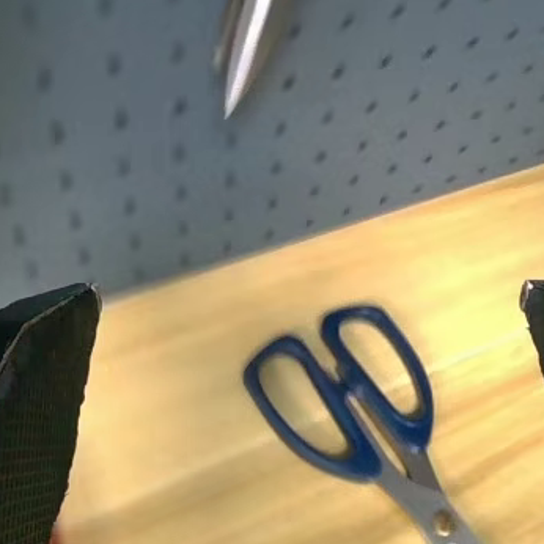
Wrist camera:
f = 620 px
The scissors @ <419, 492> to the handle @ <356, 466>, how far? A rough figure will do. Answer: 3 cm
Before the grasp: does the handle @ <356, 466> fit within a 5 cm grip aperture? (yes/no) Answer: yes
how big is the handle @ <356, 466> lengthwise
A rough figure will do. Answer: 8 cm
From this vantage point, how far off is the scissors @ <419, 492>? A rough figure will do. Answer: 26 cm
